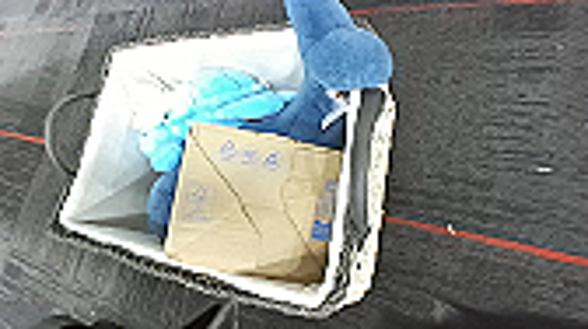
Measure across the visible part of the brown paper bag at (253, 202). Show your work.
Physical size ≈ 13.6 cm
Edges: (242, 274), (265, 133)
Size in the image = √((265 − 242)² + (274 − 133)²) = 143 px
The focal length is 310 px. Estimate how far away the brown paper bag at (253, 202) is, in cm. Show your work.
Distance = focal length × physical size ÷ size in the image = 310 × 13.6 ÷ 143 = 29.5 cm
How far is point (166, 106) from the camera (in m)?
0.426
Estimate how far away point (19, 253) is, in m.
0.679
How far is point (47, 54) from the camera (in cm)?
85.1
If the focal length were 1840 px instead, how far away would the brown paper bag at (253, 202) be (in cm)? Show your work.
Distance = focal length × physical size ÷ size in the image = 1840 × 13.6 ÷ 143 = 175.0 cm
